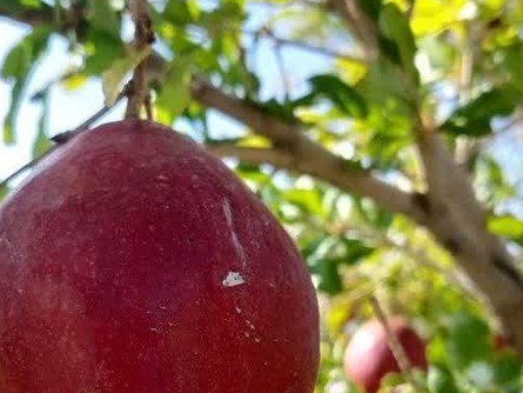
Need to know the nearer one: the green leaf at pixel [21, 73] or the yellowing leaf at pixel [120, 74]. the yellowing leaf
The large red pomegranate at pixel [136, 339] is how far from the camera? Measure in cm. 30.1 cm
